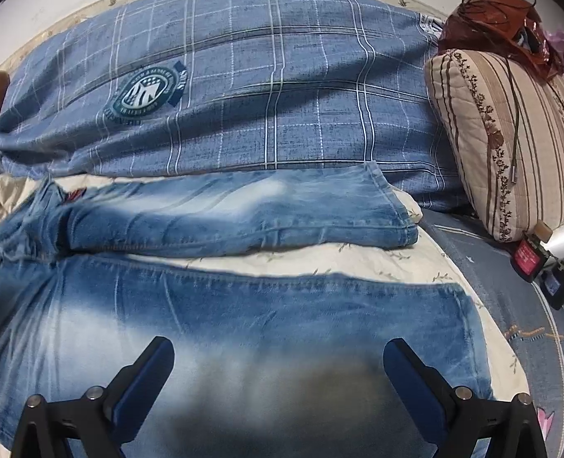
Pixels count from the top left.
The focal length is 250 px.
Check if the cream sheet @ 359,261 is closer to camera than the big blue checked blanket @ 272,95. yes
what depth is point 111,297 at 0.178 m
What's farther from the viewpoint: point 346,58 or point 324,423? point 346,58
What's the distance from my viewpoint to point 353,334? 0.161 m
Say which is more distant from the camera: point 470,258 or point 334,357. point 470,258
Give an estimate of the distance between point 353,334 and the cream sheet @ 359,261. 0.083 m
